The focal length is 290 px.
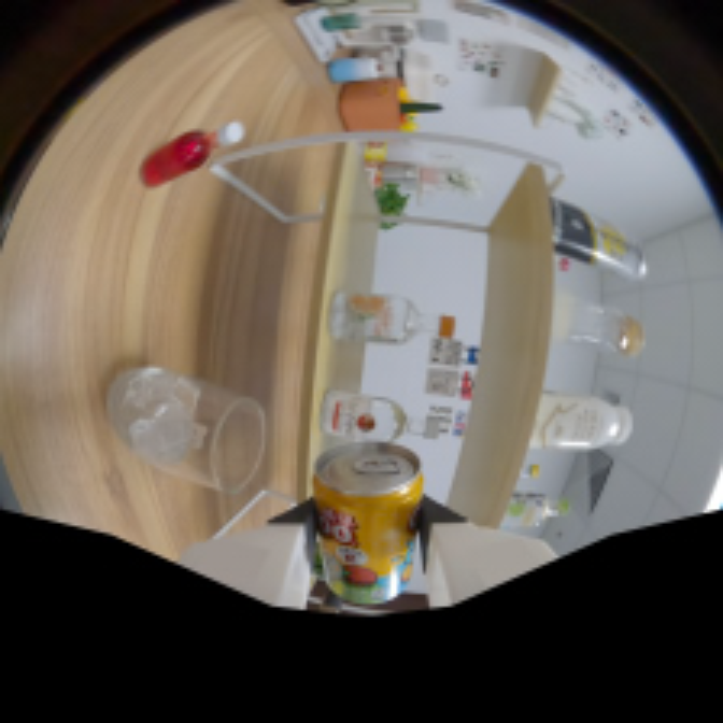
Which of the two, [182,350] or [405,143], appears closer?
[182,350]

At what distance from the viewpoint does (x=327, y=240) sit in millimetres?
195

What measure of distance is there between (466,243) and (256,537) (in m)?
2.15

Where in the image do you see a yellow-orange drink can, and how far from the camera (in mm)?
[369, 540], 94 mm

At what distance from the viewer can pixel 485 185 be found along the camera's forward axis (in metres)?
1.25

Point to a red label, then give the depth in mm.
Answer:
(363, 414), 221 mm

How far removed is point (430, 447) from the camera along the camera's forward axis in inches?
80.33

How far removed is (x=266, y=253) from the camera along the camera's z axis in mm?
380

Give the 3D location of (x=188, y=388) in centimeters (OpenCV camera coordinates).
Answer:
(-10.6, 1.6, 15.0)

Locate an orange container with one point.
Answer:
[369,101]

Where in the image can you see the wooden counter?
(162, 292)

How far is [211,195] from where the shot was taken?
235 mm

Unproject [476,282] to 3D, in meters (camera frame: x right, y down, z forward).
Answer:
(0.823, -0.585, 1.858)

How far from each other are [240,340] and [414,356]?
1727 mm

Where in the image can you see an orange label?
[369,314]

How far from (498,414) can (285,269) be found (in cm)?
39.3

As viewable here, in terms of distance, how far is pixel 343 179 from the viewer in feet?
0.64

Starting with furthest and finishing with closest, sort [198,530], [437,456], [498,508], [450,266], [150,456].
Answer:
[437,456] > [450,266] > [198,530] > [498,508] > [150,456]

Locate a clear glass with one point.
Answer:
(185, 424)

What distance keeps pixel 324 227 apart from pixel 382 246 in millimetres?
1923

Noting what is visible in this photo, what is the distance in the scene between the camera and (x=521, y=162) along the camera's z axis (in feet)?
3.02

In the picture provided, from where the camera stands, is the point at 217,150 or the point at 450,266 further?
the point at 450,266

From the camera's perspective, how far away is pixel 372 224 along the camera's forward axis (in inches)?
13.17
